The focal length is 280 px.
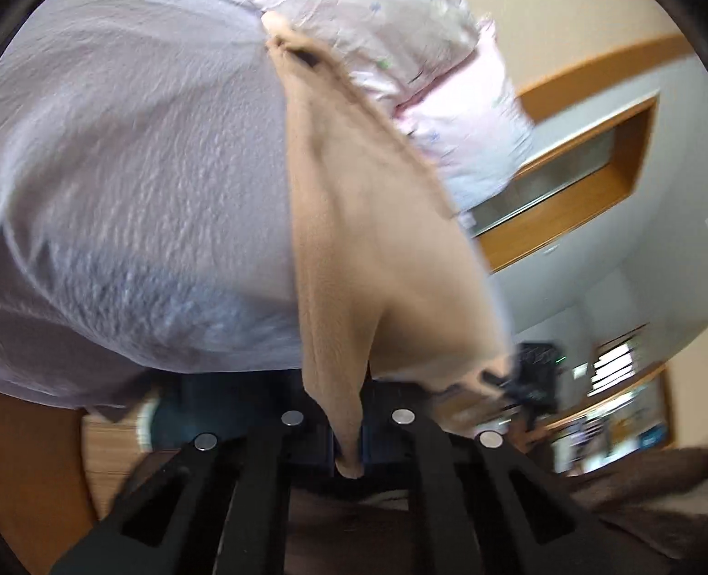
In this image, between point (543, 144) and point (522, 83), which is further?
point (543, 144)

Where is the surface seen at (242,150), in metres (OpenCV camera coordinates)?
(-0.045, -0.056, 0.100)

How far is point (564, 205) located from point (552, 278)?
884mm

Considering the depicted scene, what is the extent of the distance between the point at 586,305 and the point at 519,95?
3.65 metres

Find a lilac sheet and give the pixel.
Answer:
(121, 177)

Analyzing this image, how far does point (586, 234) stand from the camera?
1705mm

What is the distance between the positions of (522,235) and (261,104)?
2.15m

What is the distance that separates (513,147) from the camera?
627mm

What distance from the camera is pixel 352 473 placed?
0.255 ft

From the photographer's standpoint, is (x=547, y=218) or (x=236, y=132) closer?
(x=236, y=132)

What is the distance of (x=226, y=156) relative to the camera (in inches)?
3.64

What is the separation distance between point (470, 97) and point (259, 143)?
0.61 m

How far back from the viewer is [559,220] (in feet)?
5.38

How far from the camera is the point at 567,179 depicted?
1554 mm

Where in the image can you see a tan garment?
(364, 232)

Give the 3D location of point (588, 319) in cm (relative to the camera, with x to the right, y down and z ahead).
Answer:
(321.7, 41.7, 287.0)

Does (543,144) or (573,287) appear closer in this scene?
(543,144)

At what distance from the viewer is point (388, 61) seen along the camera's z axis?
1.208ft

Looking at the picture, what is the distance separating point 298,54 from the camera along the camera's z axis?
181 mm
